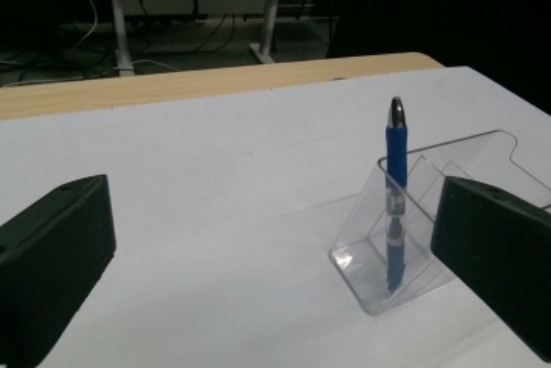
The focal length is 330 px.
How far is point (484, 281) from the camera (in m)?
0.080
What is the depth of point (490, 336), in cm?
24.1
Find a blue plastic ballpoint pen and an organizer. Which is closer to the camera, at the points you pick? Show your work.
Blue plastic ballpoint pen: at (395, 126), depth: about 18.8 cm
Organizer: at (473, 157), depth: about 24.9 cm
Depths: 18.8 < 24.9
Answer: blue plastic ballpoint pen
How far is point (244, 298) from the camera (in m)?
0.237
